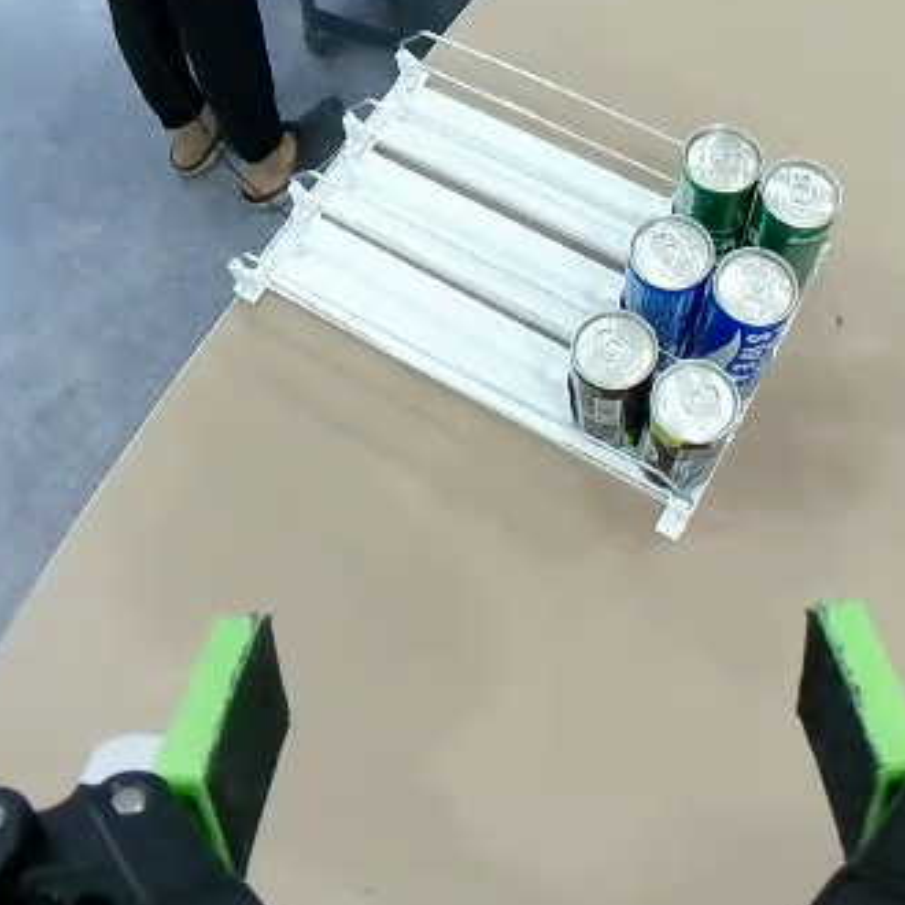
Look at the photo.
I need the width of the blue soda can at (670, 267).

0.047 metres.

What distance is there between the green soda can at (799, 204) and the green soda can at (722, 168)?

0.053 metres.

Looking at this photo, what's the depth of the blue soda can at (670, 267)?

0.581 metres.

